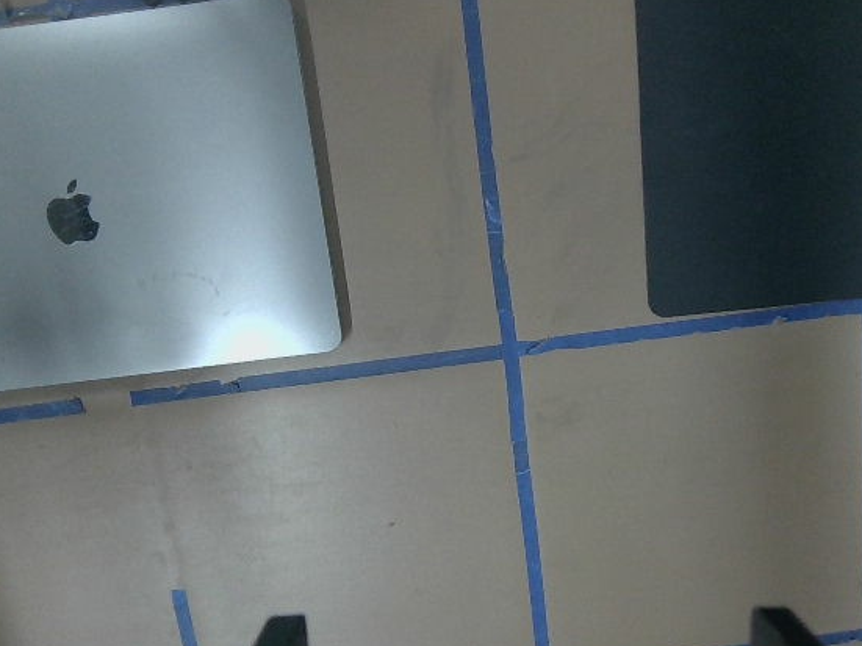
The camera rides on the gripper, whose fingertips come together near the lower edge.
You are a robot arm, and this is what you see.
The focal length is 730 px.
### gripper-frame offset to the notebook at pixel 140,210? (in cm) Answer in JSON. Positive means right and down and forward.
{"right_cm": -21.8, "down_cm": -12.4, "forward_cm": 29.8}

